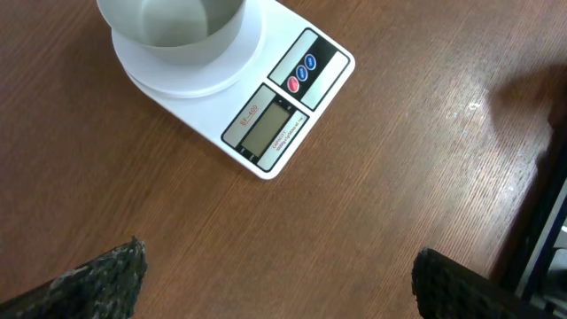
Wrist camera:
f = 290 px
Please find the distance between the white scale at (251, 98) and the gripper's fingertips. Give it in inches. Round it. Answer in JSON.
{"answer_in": 8}
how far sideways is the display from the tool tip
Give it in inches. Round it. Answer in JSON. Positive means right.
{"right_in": -1}
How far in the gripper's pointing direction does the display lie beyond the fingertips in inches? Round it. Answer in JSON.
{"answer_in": 7}
